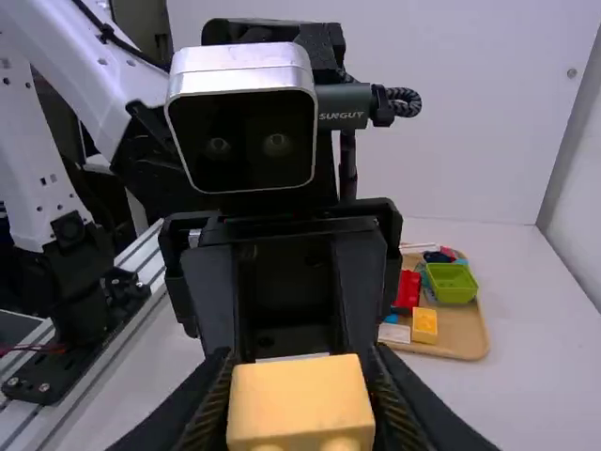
How far do you reckon the point at <184, 243> is from the point at <423, 424> (inches)?
=> The actual distance between the point at <184, 243> and the point at <423, 424> is close to 4.8 in.
closer to camera: the point at <423, 424> or the point at <203, 292>?
=> When the point at <423, 424> and the point at <203, 292> are compared by distance to the camera, the closer is the point at <423, 424>.
Taking 3 in as the threshold, is the point at <184, 243> beyond it from the camera? (Y/N)
=> Y
Say which is more distant from the camera: the point at <204, 391> or the point at <353, 266>.
=> Looking at the point at <204, 391> and the point at <353, 266>, the one further back is the point at <353, 266>.
Between the point at <416, 258> and the point at <353, 266>, how far is it (inches)?
=> Straight-line distance, the point at <353, 266> to the point at <416, 258>: 22.9 in.
So how far away from us is the point at <578, 307> in this picture (inches)?
=> Measured from the camera, the point at <578, 307> is 22.4 in away.
i need the depth for the point at <416, 258>
(Unit: inches)
=> From where the picture was taken, the point at <416, 258> is about 26.7 in away.
